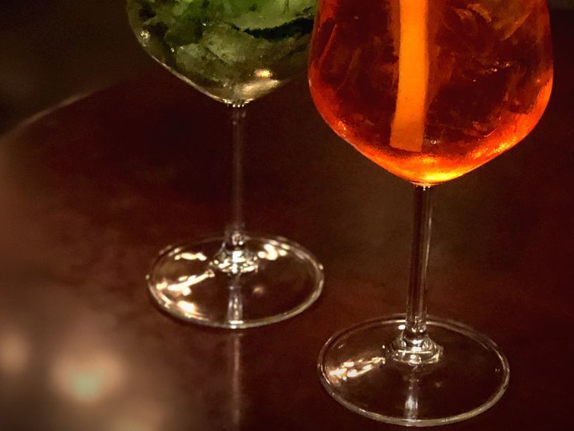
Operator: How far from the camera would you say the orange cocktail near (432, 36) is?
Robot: ~745 mm
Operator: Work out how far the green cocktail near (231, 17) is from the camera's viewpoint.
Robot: ~818 mm
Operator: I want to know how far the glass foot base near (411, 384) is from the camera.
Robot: ~795 mm
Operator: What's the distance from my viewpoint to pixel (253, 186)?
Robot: ~932 mm
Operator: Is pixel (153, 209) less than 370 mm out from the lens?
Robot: no
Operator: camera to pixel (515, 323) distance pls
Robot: ~829 mm
